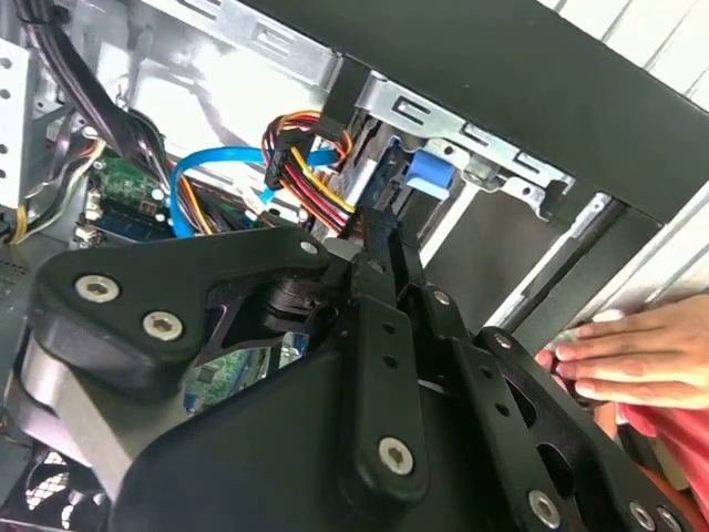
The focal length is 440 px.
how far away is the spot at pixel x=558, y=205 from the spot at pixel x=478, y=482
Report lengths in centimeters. 12 cm
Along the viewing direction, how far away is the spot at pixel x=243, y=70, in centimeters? 29 cm
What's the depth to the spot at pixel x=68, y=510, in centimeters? 33 cm
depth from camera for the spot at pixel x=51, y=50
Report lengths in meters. 0.16 m
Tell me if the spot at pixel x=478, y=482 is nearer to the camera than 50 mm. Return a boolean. false
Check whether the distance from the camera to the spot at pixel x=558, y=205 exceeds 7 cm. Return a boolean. true
